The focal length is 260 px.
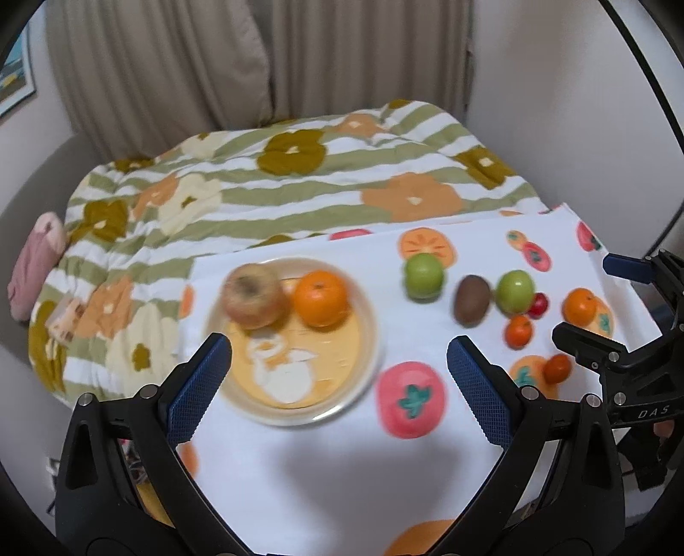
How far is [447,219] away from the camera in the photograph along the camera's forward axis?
1.379 ft

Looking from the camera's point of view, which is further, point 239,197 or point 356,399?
point 239,197

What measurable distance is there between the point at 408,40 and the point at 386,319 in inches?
51.91

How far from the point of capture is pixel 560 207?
0.394 meters

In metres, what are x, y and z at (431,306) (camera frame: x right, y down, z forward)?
(0.111, 0.053, 0.306)

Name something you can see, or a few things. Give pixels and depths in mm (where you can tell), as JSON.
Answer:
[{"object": "pink plush", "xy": [36, 265]}, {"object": "striped floral quilt", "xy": [299, 184], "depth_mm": 773}, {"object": "orange", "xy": [321, 297], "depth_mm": 262}, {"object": "red-yellow apple", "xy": [255, 295], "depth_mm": 254}, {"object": "kiwi", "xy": [471, 300], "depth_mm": 270}, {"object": "cream plate", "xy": [364, 325], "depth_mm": 281}]

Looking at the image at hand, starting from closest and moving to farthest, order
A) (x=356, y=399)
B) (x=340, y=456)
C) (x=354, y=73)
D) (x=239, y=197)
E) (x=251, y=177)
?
(x=340, y=456)
(x=356, y=399)
(x=239, y=197)
(x=251, y=177)
(x=354, y=73)

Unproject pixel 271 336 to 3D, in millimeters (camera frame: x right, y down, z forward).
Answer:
(-78, 84, 284)

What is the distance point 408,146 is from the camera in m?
0.809

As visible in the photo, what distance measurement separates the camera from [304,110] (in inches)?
44.08

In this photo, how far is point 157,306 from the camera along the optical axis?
543 millimetres

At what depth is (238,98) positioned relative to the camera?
2.999 feet

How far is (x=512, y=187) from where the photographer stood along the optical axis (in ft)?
2.242

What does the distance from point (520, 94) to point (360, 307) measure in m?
1.167

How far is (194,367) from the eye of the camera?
79 mm

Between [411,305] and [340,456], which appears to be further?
[411,305]

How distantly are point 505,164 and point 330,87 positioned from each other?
0.864m

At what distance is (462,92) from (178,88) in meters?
1.412
